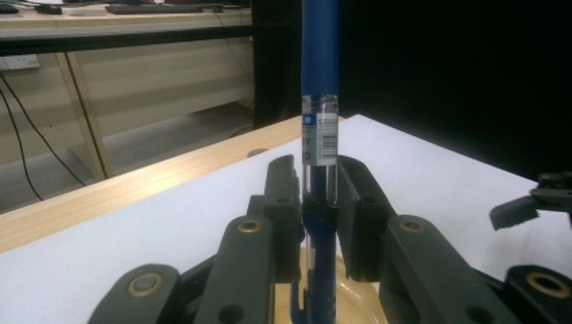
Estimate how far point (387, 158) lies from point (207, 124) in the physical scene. Approximately 68.9 inches.
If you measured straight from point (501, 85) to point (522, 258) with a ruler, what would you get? Approximately 21.2 inches.
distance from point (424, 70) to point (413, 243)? Approximately 34.2 inches.
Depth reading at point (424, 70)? Approximately 31.9 inches.
